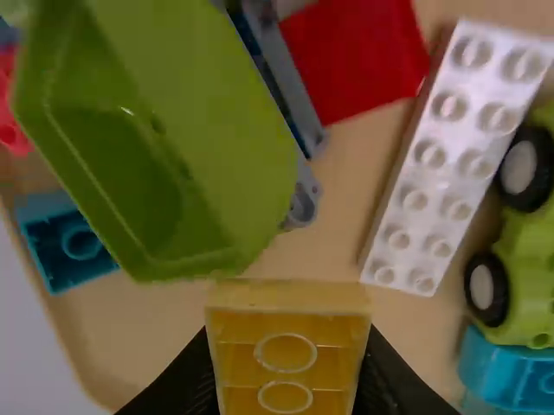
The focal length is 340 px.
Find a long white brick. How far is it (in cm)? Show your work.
Location: (446, 156)
Opposite edges: (403, 291), (509, 32)
Size in pixels = √((509 − 403)² + (291 − 32)²) = 280 px
True size ≈ 9.4 cm
Distance = focal length × true size / size in pixels = 340 × 9.4 / 280 = 11.4 cm
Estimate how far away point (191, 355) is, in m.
0.068
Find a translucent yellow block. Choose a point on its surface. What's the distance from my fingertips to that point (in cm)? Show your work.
Where the fingertips would meet: at (286, 333), depth ≈ 9.5 cm
Translucent yellow block: at (290, 350), depth ≈ 6.8 cm
Ahead = object depth − fingertip depth = 6.8 − 9.5 = -2.7 cm
Right of the fingertips ≈ 0.1 cm
Down from the fingertips ≈ -0.6 cm
Distance = √(ahead² + right² + down²) = √((-2.7)² + 0.1² + (-0.6)²) = 2.8 cm
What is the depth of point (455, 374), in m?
0.169
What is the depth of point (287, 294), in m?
0.064
